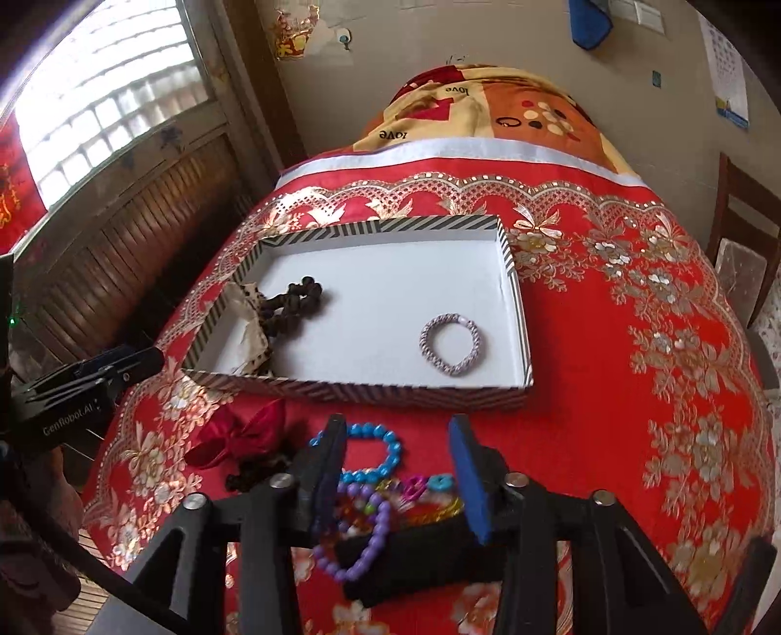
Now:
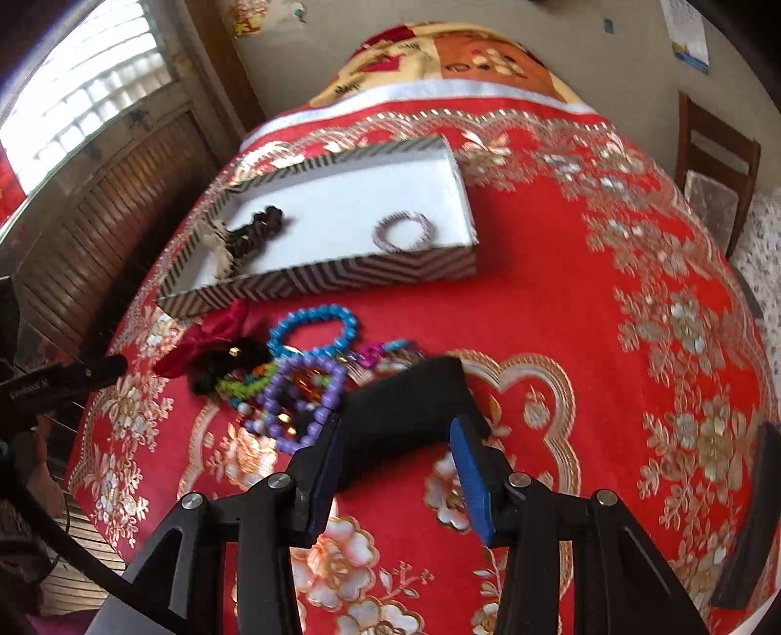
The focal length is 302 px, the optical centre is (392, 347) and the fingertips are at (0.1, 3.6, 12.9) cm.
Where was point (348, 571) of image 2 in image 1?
out of view
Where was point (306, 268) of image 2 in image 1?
[351, 386]
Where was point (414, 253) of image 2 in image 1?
[465, 389]
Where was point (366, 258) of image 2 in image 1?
[416, 388]
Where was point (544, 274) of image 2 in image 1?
[587, 405]
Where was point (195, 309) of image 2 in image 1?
[225, 387]
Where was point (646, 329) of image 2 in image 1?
[670, 463]
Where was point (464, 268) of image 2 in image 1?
[514, 403]
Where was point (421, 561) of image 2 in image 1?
out of view
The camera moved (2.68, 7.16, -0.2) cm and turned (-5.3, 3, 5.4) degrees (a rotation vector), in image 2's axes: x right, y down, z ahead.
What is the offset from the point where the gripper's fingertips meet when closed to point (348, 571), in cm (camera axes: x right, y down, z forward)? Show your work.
Same point in image 1: out of view, so can't triangulate
Depth by eye ≈ 13.9 cm
Right of the camera ≈ -2.6 cm
Down from the camera ≈ 13.1 cm
From the fingertips = (right, down, depth) − fingertips = (-2.6, 13.1, 13.9) − (0.1, 3.6, 12.9) = (-2.7, 9.5, 1.0) cm
Would closing now pinch that exact spot? no
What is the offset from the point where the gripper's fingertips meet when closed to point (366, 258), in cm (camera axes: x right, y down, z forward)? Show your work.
Same point in image 1: (416, 388)
Lens distortion: small
Corrected for the turn = (416, 388) rotated by (5.3, -3, -5.4) degrees = (402, 358)
Disparity in y = 358 − 258 = 100 px
Pixels from centre = 358 − 347 = 11 px
Depth = (focal length × move down − pixels from centre × move ahead) / disparity = (302 × 7.16 − 11 × (-0.2)) / 100 = (2162.32 − (-2.2)) / 100 = 2164.52 / 100 = 21.6 cm
Right of the camera ≈ -1.9 cm
Down from the camera ≈ -6.6 cm
From the fingertips = (right, down, depth) − fingertips = (-1.9, -6.6, 21.6) − (0.1, 3.6, 12.9) = (-2.0, -10.2, 8.7) cm
Would closing now pinch that exact spot? no
